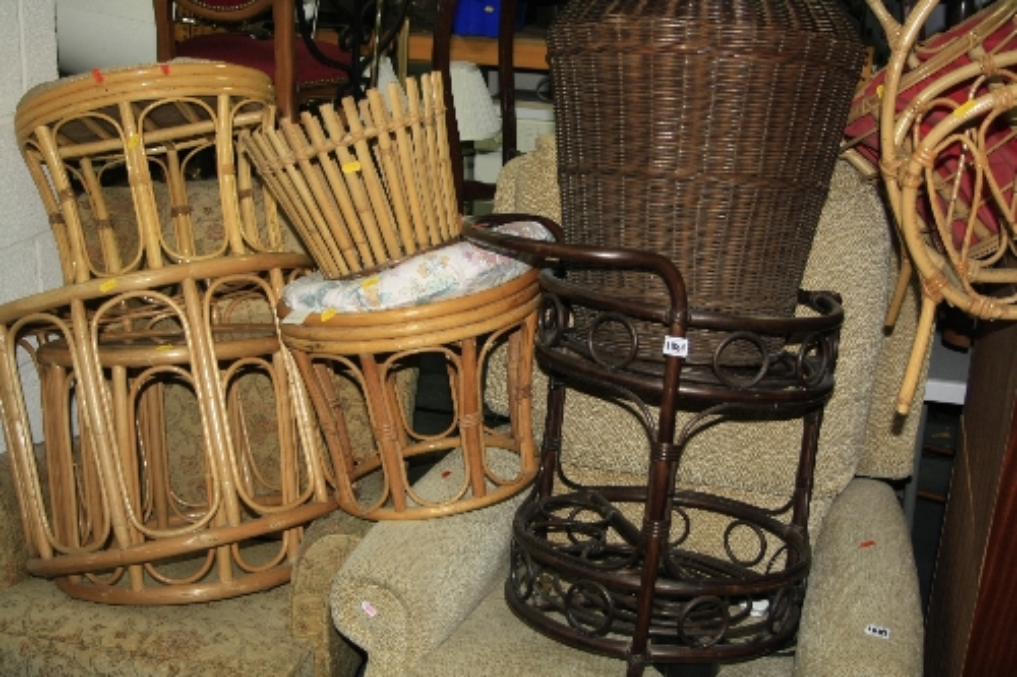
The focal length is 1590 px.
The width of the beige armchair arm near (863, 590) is 0.15 metres.
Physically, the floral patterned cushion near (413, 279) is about 0.39 metres in length.
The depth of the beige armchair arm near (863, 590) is 2.20 metres.
